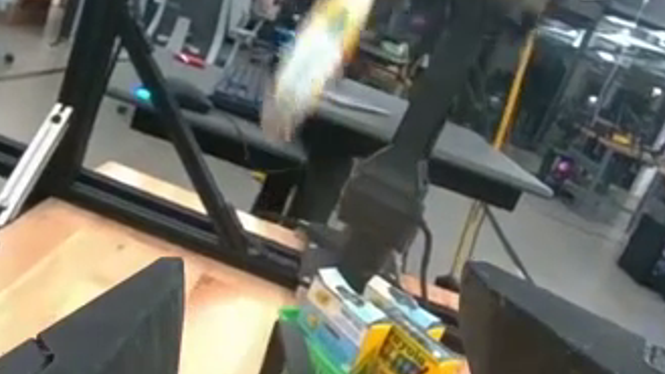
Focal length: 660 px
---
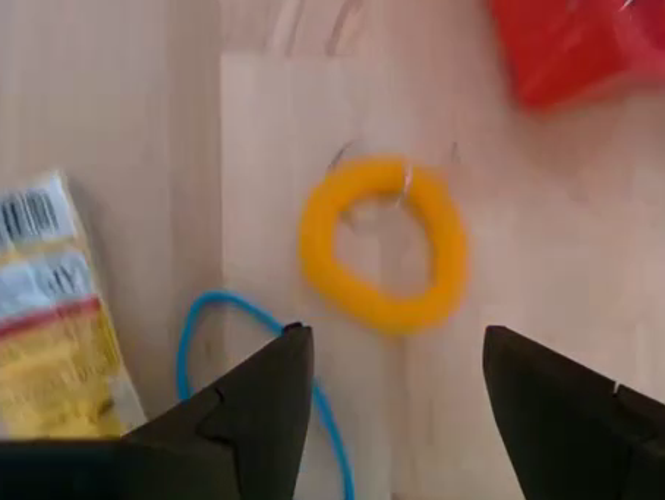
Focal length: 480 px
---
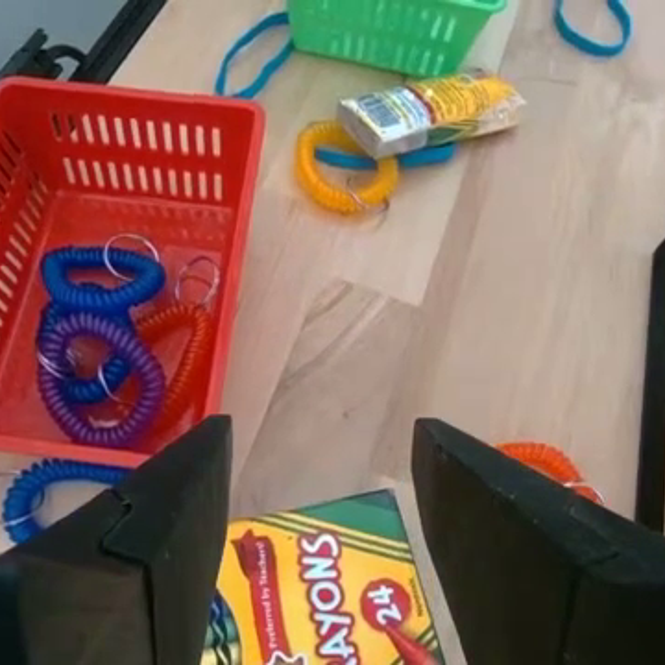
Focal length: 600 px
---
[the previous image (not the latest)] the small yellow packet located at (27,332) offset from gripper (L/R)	Left 8.4 cm
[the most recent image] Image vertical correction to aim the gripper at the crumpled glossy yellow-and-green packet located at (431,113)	Up
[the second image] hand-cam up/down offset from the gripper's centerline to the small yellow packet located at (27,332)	Up 0.7 cm
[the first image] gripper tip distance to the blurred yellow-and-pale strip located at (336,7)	19.1 cm
